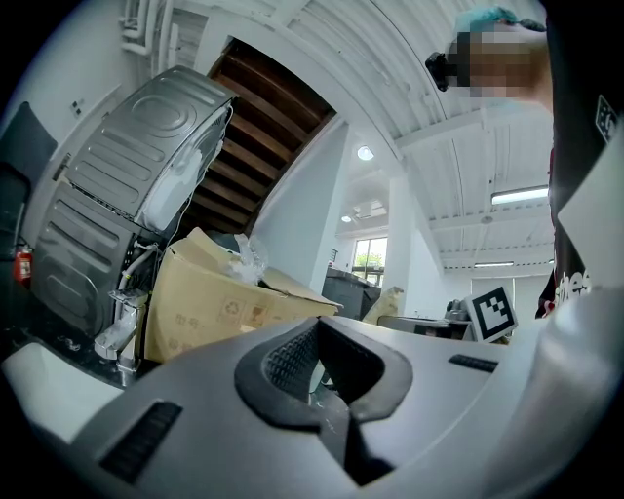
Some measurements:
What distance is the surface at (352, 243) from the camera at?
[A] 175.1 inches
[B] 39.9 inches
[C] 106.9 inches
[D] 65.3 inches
A

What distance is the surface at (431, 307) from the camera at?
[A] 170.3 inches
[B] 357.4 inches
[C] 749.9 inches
A

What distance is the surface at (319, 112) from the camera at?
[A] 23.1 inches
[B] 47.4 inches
B

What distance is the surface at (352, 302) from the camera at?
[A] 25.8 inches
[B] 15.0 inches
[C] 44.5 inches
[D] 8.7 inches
C

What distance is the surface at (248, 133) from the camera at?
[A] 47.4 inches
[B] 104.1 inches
A

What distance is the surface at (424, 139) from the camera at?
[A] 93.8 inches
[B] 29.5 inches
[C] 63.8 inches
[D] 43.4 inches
D

